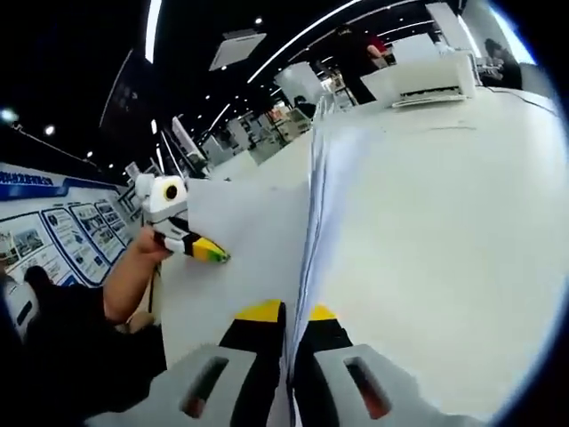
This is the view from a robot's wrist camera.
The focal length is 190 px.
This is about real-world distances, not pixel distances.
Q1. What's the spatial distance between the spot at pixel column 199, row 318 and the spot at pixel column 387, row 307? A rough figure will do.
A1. 21 centimetres.

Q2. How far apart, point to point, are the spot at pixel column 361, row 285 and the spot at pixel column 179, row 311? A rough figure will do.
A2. 25 centimetres.

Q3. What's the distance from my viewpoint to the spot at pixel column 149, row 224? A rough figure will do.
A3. 25 centimetres.

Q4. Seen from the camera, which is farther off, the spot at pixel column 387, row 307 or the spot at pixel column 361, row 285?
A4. The spot at pixel column 361, row 285.

